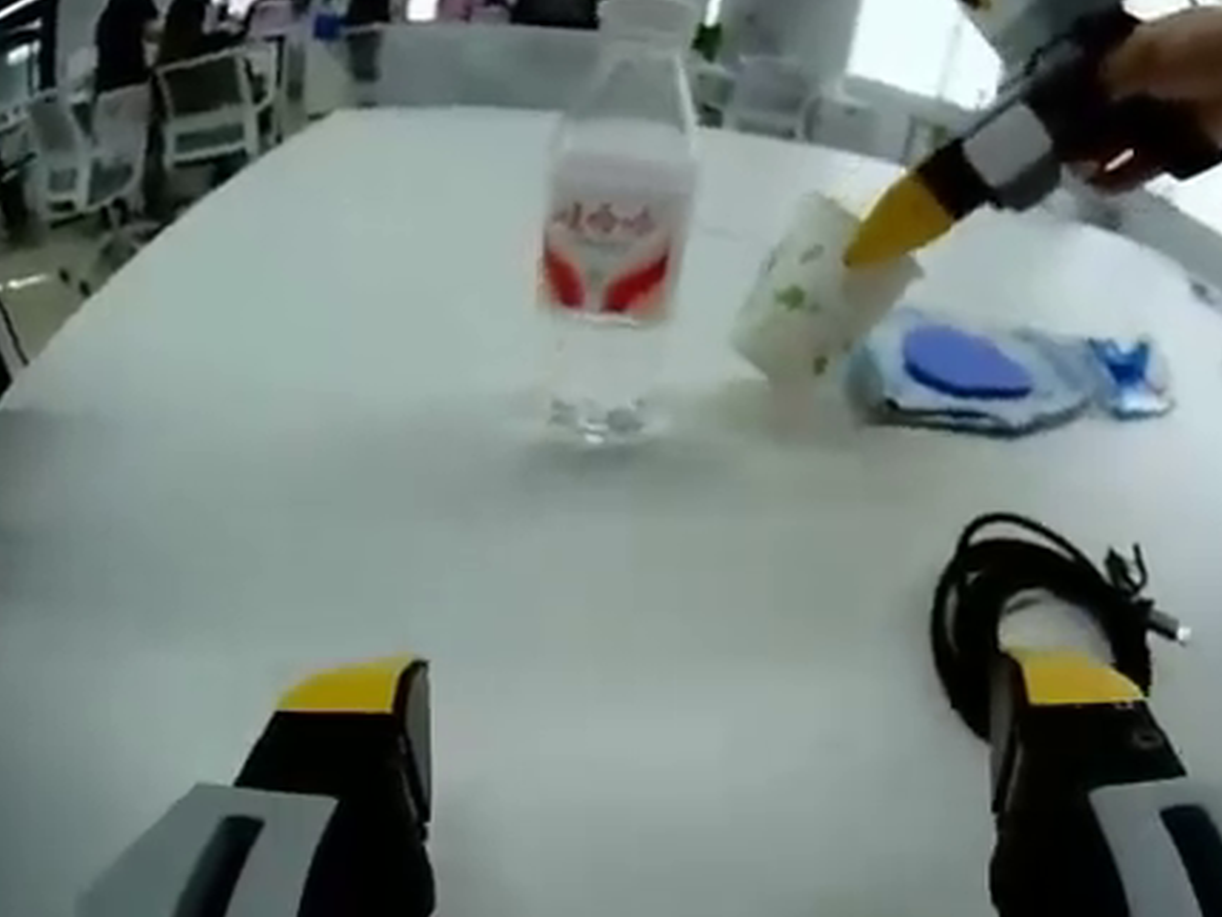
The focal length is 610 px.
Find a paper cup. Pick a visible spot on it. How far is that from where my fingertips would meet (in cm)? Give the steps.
Where the fingertips would meet: pixel (680, 641), depth ≈ 12.4 cm
Paper cup: pixel (812, 309), depth ≈ 26.0 cm
Ahead = object depth - fingertip depth = 26.0 - 12.4 = 13.6 cm
Right of the fingertips ≈ 5.5 cm
Down from the fingertips ≈ -9.3 cm
Distance = √(ahead² + right² + down²) = √(13.6² + 5.5² + (-9.3)²) = 17.4 cm
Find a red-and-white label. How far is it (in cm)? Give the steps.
Pixel: (609, 244)
Edges: (545, 242), (678, 259)
Size in pixels = √((678 - 545)² + (259 - 242)²) = 134 px
Real size ≈ 4.7 cm
Distance = focal length · real size / size in pixels = 610 · 4.7 / 134 = 21.4 cm
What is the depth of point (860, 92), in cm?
383.0
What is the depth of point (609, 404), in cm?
24.7
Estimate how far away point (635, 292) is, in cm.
21.2
